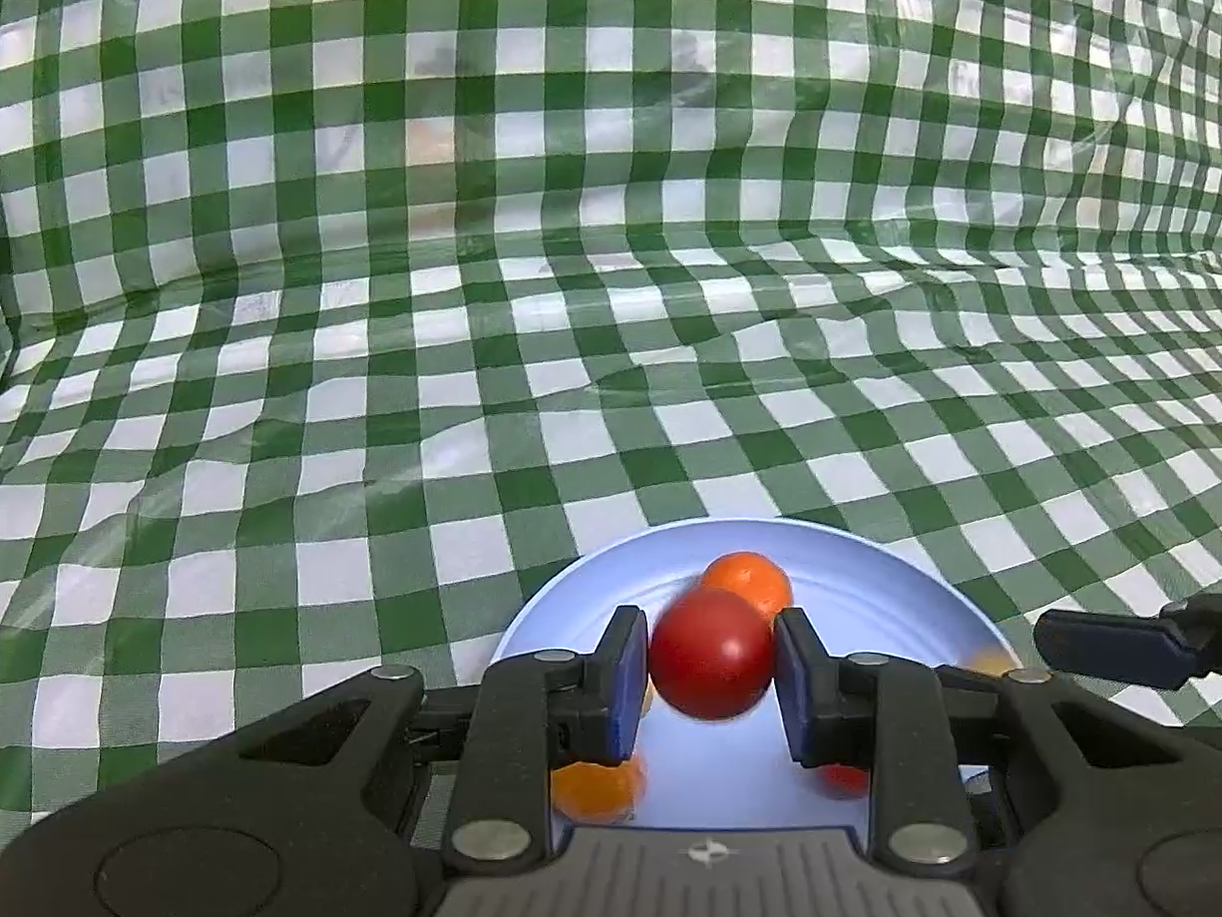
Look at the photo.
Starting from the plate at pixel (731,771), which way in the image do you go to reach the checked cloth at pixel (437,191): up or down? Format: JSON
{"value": "up"}
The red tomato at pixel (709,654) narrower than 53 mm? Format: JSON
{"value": true}
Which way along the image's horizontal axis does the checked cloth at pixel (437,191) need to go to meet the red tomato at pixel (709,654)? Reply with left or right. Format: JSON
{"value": "right"}
